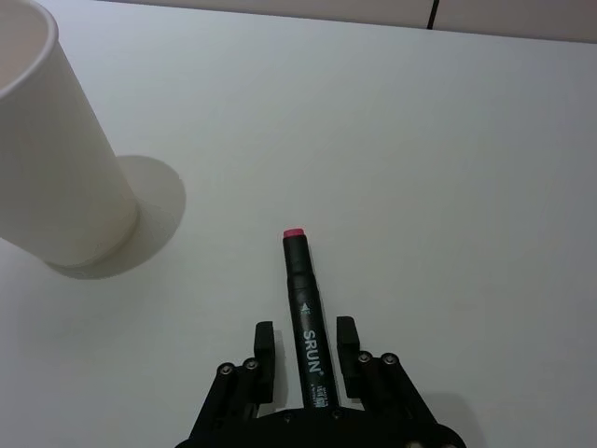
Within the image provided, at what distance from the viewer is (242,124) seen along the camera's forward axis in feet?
0.894

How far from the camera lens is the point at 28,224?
161 millimetres

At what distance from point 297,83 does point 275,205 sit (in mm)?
119

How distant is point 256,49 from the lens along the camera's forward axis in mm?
320

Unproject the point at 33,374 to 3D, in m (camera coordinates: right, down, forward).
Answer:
(-0.134, 0.077, 0.186)

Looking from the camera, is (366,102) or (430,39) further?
(430,39)

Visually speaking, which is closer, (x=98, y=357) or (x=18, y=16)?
(x=18, y=16)

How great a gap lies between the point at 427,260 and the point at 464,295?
0.086 ft

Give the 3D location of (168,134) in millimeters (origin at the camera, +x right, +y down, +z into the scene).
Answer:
(-94, -66, 271)

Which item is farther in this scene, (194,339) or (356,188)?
(356,188)

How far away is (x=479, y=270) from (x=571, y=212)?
7.4cm

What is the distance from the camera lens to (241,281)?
0.677 ft

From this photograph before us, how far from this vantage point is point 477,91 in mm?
279

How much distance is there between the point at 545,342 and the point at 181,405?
0.181 metres

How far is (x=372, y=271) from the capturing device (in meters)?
0.206

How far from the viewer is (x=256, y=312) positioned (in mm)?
196

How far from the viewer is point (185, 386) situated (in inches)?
7.02
